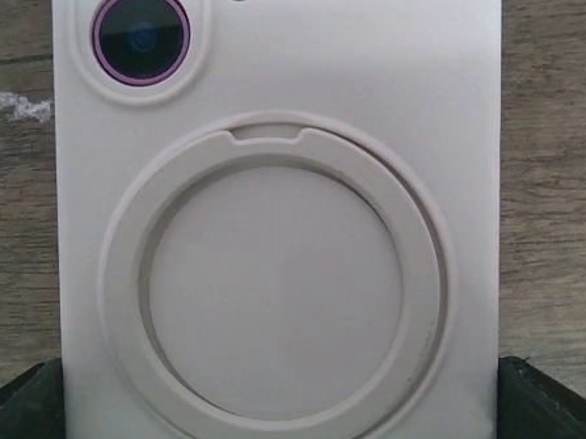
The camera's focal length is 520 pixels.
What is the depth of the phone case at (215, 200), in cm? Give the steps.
Physical size ≈ 7.1 cm
Opposite edges: (58, 200), (498, 200)
Size in the image = 498 − 58 = 440 px
Distance from the camera = focal length × physical size ÷ size in the image = 520 × 7.1 ÷ 440 = 8.4 cm
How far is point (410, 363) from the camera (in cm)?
8.0
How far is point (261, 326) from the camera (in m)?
0.082
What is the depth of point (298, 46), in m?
0.081
